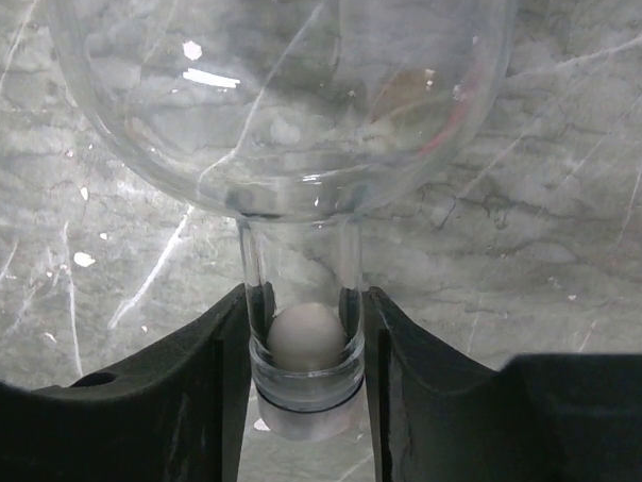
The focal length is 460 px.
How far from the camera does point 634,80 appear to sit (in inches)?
5.38

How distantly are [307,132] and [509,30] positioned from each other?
69mm

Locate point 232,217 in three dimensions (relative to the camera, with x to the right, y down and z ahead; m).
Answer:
(-0.033, -0.009, 0.170)

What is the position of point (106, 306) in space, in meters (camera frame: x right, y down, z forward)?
(-0.090, 0.028, 0.194)

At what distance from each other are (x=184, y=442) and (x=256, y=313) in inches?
2.59

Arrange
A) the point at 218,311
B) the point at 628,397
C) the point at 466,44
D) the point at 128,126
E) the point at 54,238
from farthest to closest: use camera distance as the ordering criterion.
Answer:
1. the point at 54,238
2. the point at 128,126
3. the point at 466,44
4. the point at 218,311
5. the point at 628,397

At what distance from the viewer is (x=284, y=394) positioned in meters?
0.134

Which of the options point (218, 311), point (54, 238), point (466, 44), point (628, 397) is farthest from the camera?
point (54, 238)

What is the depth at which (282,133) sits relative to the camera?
156 millimetres

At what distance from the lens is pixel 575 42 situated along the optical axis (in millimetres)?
134

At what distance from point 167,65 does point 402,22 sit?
76mm

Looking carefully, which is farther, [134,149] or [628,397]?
[134,149]

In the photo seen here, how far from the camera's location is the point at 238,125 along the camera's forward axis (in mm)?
156

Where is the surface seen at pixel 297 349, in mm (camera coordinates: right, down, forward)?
(-7, 31, 133)

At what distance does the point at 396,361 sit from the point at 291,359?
55 mm

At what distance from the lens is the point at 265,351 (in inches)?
5.34

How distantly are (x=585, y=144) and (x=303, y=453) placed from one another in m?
0.175

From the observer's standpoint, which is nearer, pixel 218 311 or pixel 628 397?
pixel 628 397

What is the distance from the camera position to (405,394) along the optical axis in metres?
0.074

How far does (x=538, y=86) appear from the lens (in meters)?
0.141

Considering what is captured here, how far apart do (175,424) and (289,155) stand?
104mm

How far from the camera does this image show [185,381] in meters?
0.078

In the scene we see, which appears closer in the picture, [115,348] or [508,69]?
[508,69]
